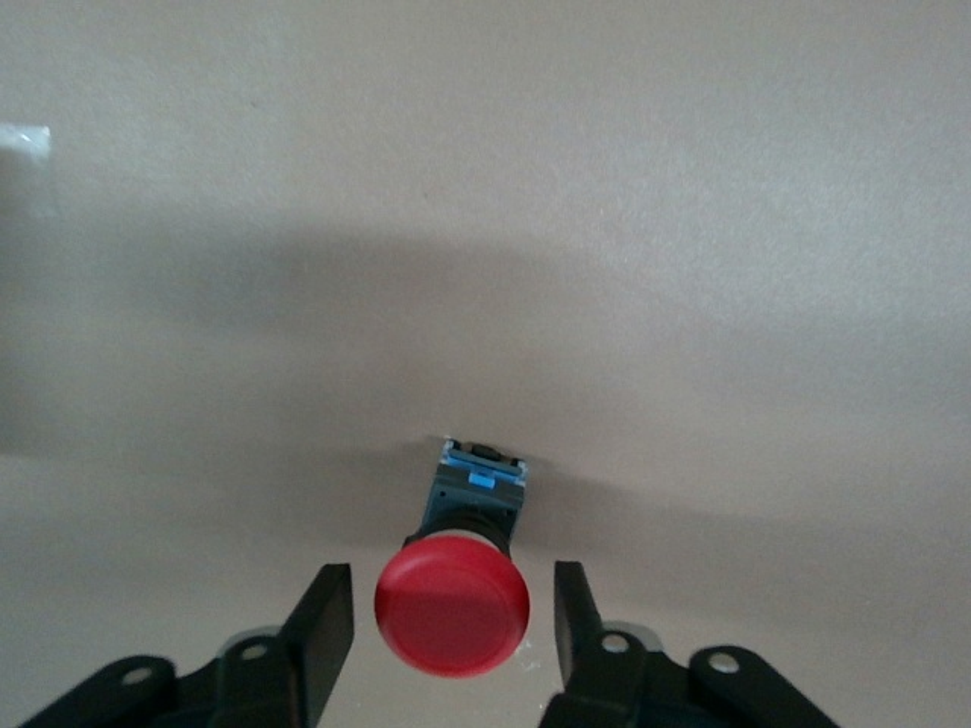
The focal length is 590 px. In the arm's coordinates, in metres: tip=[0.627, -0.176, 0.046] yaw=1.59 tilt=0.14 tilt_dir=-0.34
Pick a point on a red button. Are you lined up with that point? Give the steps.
Red button: at (452, 608)
Where the gripper would land: (453, 592)
Offset right in the image ~ 0.003 m
Offset up in the image ~ 0.010 m (as if seen from straight overhead; perspective puts the point's pixel below the landing spot)
Image right, in the arm's axes = (cos(yaw), sin(yaw)) = (cos(1.59), sin(1.59)) = (-0.019, 1.000)
Image up, in the arm's axes = (-sin(yaw), cos(yaw)) = (-1.000, -0.019)
Move = offset right * image right + offset up * image up = 0.003 * (-0.019, 1.000) + 0.010 * (-1.000, -0.019) = (-0.010, 0.003) m
Target = tip + move = (0.627, -0.176) + (-0.010, 0.003) = (0.617, -0.173) m
Distance to move = sqrt((-0.010)**2 + 0.003**2) = 0.010 m
Lined up (within 0.02 m)? 0.010 < 0.02, so yes
